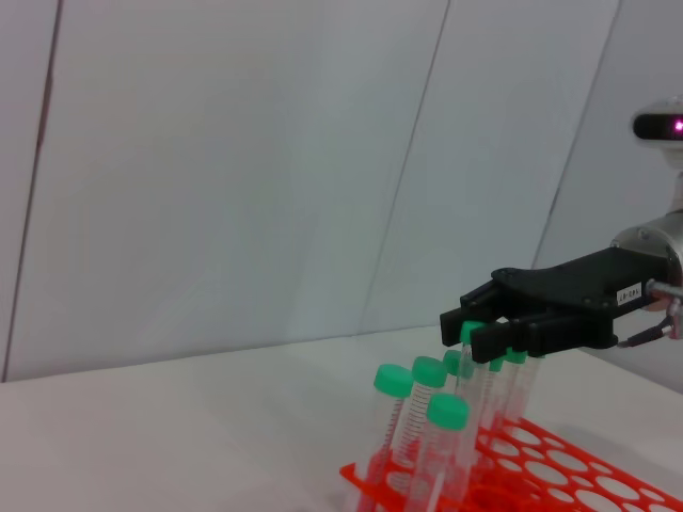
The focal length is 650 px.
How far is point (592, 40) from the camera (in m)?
0.90
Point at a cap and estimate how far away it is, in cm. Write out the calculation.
Pixel: (446, 411)
Edge pixels: (429, 406), (466, 416)
Size in the image = √((466 − 429)² + (416 − 406)²) = 38 px
Actual size ≈ 1.9 cm
Distance = focal length × actual size / size in the image = 650 × 1.9 / 38 = 32.5 cm
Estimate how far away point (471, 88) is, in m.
0.75
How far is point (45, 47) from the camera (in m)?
0.42
